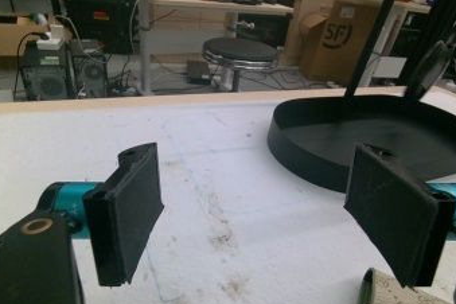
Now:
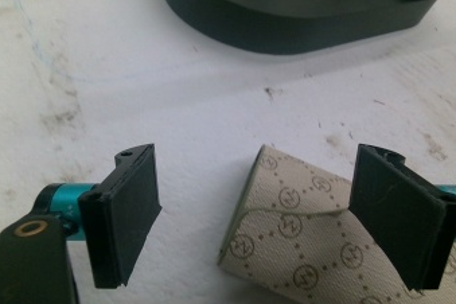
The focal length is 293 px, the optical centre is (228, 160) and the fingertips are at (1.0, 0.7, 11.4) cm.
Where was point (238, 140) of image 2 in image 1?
[345, 263]
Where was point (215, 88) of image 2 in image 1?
[320, 220]
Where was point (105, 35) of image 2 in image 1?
[238, 180]
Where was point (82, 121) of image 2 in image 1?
[235, 242]
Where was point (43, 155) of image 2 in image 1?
[215, 265]
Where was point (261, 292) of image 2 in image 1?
out of view
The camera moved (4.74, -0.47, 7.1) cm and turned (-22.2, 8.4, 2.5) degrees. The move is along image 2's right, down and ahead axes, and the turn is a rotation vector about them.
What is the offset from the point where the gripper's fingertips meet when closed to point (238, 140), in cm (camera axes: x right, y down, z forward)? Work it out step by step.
Same point in image 1: (345, 263)
Lens distortion: small
Corrected for the turn = (345, 263) rotated by (22.2, -8.4, -2.5) degrees = (294, 140)
Shift in x = 294 - 238 = 56 px
Pixels from centre = 294 - 228 = 66 px
Depth = (focal length * move right - pixels from centre * move ahead) / shift = (293 * 4.74 - 66 * 7.1) / 56 = (1388.82 - 468.6) / 56 = 920.22 / 56 = 16.4 cm
Right of the camera = (x - centre x) * depth / focal length = (238 - 228) * 16.4 / 293 = 0.6 cm
Down from the camera = (y - centre y) * depth / focal length = (140 - 160) * 16.4 / 293 = -1.1 cm
From the fingertips = (right, down, depth) - fingertips = (0.6, -1.1, 16.4) - (1.0, 0.7, 11.4) = (-0.4, -1.8, 5.0) cm
Between the fingers? no
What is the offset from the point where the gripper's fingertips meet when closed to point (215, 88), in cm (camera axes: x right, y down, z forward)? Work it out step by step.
Same point in image 1: (320, 220)
Lens distortion: small
Corrected for the turn = (320, 220) rotated by (22.2, -8.4, -2.5) degrees = (274, 102)
Shift in x = 274 - 215 = 59 px
Pixels from centre = 274 - 228 = 46 px
Depth = (focal length * move right - pixels from centre * move ahead) / shift = (293 * 4.74 - 46 * 7.1) / 59 = (1388.82 - 326.6) / 59 = 1062.22 / 59 = 18.0 cm
Right of the camera = (x - centre x) * depth / focal length = (215 - 228) * 18.0 / 293 = -0.8 cm
Down from the camera = (y - centre y) * depth / focal length = (88 - 160) * 18.0 / 293 = -4.4 cm
From the fingertips = (right, down, depth) - fingertips = (-0.8, -4.4, 18.0) - (1.0, 0.7, 11.4) = (-1.8, -5.1, 6.6) cm
Between the fingers? no
